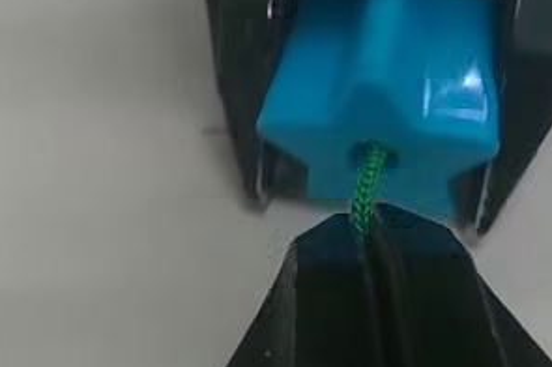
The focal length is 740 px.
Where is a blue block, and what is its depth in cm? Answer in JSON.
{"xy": [382, 100], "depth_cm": 9.5}
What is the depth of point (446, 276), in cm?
7.2
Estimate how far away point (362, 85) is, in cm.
9.4
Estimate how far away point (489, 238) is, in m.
0.118
